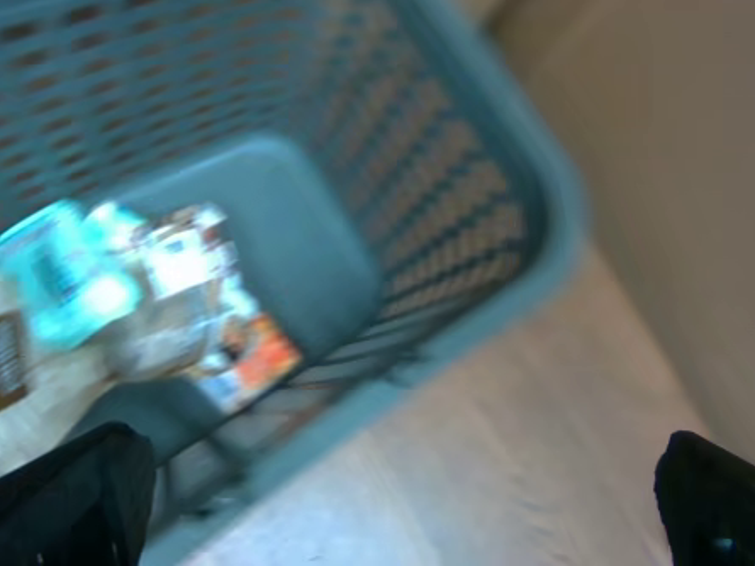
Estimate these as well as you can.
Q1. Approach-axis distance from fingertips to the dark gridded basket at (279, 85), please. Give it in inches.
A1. 17.2 inches

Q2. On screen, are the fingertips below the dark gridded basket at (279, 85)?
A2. yes

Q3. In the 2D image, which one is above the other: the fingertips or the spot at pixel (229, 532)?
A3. the fingertips

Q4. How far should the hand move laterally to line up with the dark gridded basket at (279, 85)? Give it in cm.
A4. 10.8 centimeters left

